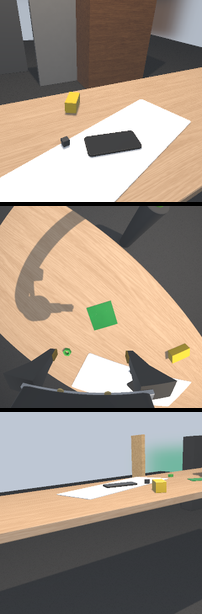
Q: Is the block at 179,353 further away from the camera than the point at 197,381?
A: No.
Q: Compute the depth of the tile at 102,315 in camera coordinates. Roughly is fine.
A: 17 inches.
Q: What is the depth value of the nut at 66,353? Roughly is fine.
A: 18 inches.
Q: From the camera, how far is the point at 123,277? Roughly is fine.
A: 16 inches.
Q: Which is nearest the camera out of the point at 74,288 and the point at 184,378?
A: The point at 74,288.
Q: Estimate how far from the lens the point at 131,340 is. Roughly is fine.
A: 18 inches.
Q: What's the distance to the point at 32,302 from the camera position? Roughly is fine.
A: 16 inches.
